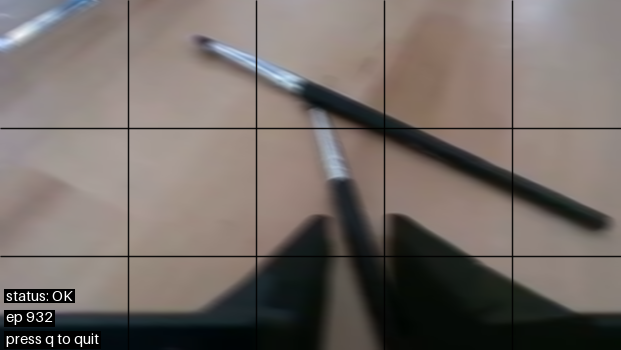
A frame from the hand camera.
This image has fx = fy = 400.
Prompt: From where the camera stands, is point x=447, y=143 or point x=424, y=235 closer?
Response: point x=424, y=235

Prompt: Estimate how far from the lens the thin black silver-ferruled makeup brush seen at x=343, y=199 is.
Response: approximately 10.7 cm

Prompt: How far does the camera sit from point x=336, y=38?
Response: approximately 14.8 cm

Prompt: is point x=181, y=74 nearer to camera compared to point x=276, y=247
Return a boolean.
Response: false

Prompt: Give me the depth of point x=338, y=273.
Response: approximately 9.9 cm

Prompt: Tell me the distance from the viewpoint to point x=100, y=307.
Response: approximately 9.5 cm

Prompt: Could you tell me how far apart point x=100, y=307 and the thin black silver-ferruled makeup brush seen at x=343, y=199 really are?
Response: approximately 6.4 cm

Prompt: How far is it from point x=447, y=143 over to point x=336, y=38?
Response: approximately 5.9 cm

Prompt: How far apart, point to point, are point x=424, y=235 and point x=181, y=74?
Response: approximately 9.8 cm

